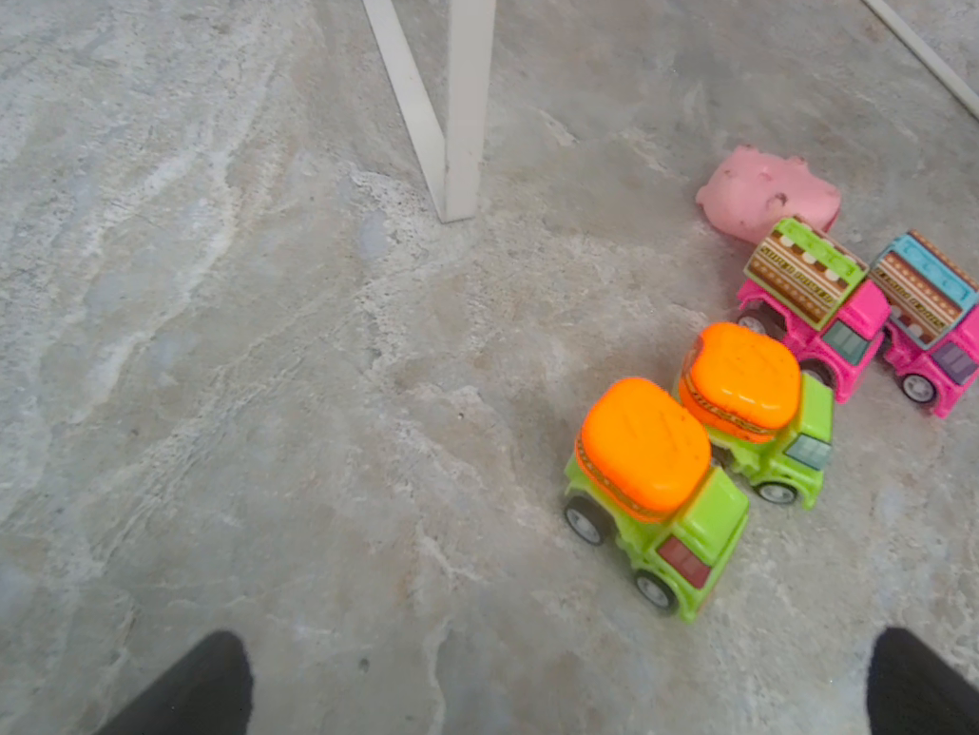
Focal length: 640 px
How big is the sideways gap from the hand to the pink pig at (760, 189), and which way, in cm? right by 7.3 cm
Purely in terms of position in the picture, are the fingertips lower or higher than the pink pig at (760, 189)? lower
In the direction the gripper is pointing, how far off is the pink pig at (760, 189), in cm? about 15.4 cm
